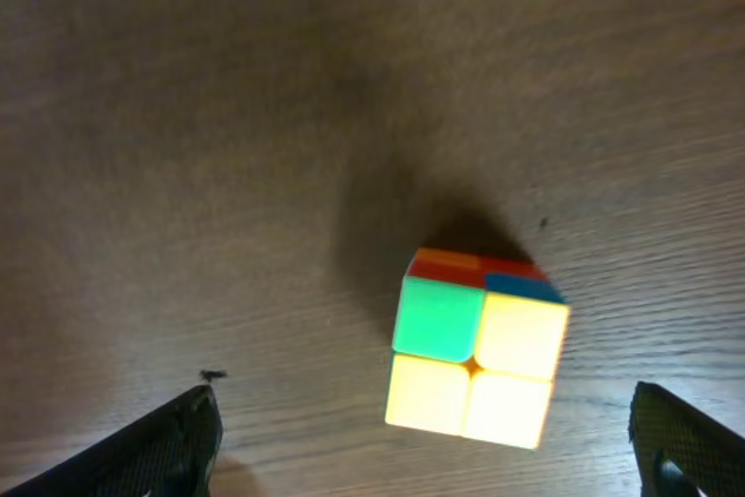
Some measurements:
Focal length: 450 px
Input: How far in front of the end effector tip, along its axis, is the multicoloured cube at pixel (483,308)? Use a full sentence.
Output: In the gripper's forward direction, the gap from the tips to the multicoloured cube measures 42 mm.
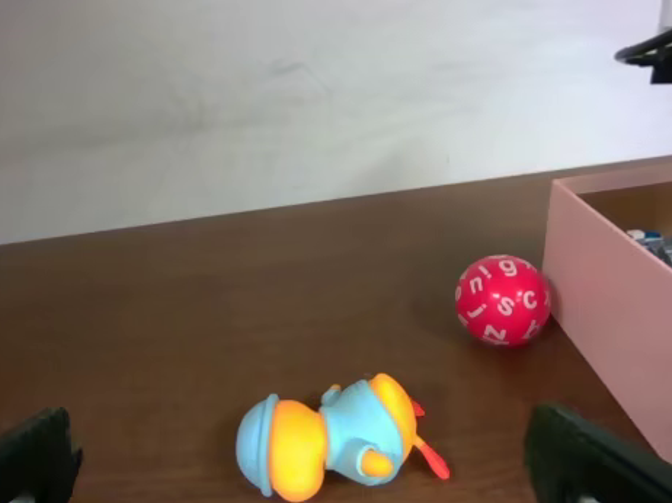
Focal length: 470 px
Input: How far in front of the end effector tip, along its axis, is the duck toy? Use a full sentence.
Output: In the gripper's forward direction, the gap from the tips to the duck toy measures 112 mm.
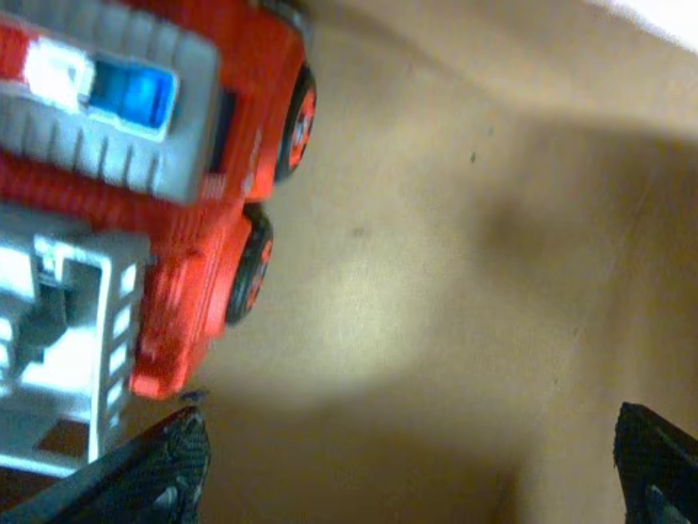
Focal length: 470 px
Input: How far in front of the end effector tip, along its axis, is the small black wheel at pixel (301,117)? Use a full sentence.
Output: In the gripper's forward direction, the gap from the tips to the small black wheel at pixel (301,117) measures 57 mm.
